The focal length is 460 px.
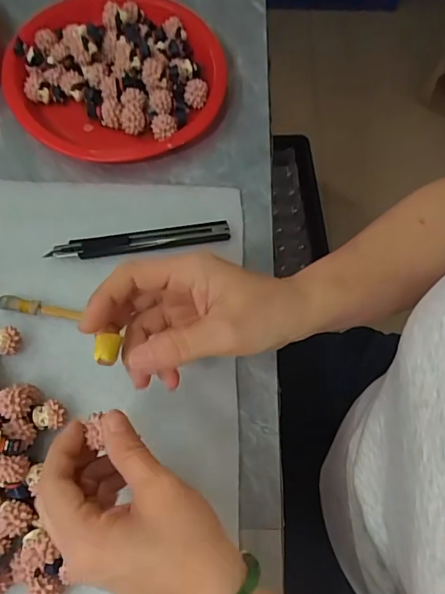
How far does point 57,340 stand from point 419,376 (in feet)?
0.81

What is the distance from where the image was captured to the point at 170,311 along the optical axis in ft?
0.93

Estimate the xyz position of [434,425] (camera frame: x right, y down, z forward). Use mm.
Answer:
(112, 71, 236)

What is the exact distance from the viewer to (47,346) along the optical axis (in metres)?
0.33

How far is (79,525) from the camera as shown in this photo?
0.19 meters

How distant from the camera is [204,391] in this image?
321 mm

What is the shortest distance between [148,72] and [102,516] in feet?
1.15

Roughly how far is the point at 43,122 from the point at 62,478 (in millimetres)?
316

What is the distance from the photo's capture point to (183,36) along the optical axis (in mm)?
466

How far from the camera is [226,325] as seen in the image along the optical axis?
0.25 meters

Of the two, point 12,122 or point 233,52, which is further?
point 233,52

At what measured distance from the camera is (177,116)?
432 millimetres

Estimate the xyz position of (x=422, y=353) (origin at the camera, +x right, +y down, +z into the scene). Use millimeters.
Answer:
(114, 36, 261)

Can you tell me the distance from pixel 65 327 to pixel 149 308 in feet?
0.30

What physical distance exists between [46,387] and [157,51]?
0.29 meters

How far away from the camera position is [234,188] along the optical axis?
40.6 cm

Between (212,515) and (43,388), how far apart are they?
173 mm

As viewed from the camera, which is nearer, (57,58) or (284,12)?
(57,58)

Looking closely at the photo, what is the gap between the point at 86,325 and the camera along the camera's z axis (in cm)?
24.6

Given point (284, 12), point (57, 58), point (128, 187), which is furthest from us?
point (284, 12)

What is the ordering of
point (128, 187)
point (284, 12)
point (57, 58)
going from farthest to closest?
point (284, 12) → point (57, 58) → point (128, 187)

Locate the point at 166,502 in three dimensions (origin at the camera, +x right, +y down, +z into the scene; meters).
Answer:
(-0.027, 0.099, 0.200)

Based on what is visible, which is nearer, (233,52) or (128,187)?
(128,187)
